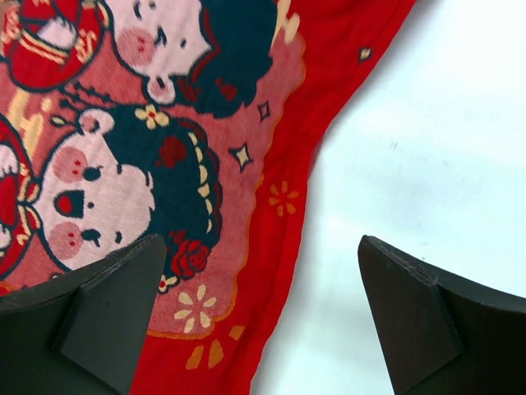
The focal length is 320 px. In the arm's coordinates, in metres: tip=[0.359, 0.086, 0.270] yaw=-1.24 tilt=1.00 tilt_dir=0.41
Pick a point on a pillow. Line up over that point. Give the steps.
Pillow: at (170, 118)
Where the gripper would land: (287, 241)
Gap right in the picture ≈ -0.088 m
Gap up in the picture ≈ 0.100 m
Picture right, in the arm's axes = (cos(yaw), sin(yaw)) = (cos(-1.24), sin(-1.24)) = (0.325, -0.946)
Picture up, in the arm's axes = (-sin(yaw), cos(yaw)) = (0.946, 0.325)
Move = gap right · picture right + gap up · picture up = -0.088 · (0.325, -0.946) + 0.100 · (0.946, 0.325) = (0.066, 0.116) m
New position = tip + move = (0.359, 0.086) + (0.066, 0.116) = (0.425, 0.202) m
Distance to move = √(0.066² + 0.116²) = 0.133 m
Lined up to begin with (within 0.02 m)? 0.133 ≥ 0.02, so no
